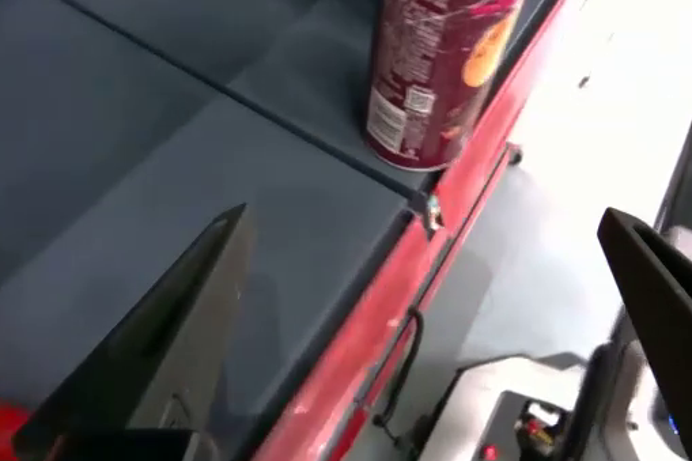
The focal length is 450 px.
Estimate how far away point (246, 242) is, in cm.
11.9
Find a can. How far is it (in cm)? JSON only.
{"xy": [446, 27], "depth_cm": 18.7}
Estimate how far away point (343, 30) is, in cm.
31.6
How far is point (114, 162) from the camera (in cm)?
24.5
